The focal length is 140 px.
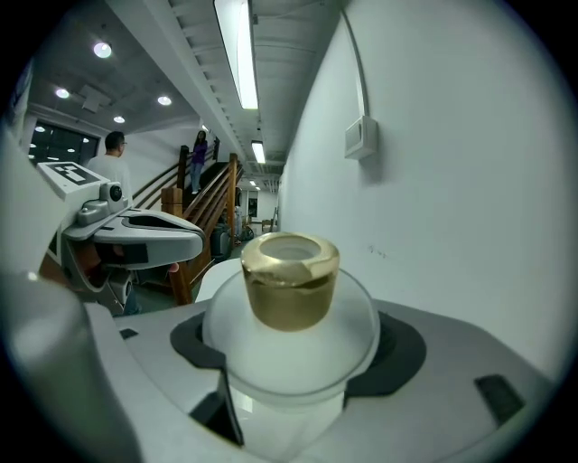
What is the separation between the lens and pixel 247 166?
360.4 centimetres

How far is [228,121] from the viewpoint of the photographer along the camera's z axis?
73.55 inches

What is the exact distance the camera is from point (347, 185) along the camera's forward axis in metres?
0.411

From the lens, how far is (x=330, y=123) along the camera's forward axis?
518 mm

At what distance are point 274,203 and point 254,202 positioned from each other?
0.592 meters

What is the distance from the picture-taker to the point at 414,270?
0.175m

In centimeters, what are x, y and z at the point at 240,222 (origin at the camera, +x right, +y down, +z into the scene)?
(-147.1, -20.9, 383.0)

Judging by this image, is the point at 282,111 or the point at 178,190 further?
the point at 282,111

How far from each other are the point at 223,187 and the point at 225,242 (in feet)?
3.686

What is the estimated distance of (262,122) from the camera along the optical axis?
6.515 feet

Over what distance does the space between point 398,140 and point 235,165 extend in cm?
339.6

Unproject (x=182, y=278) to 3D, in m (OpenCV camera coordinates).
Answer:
(-1.137, 0.503, 1.173)

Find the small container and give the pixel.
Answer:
(287, 321)

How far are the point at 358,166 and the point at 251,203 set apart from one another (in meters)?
3.882

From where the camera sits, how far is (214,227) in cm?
243.6

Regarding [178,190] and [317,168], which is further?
[178,190]

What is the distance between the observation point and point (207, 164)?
12.944 feet
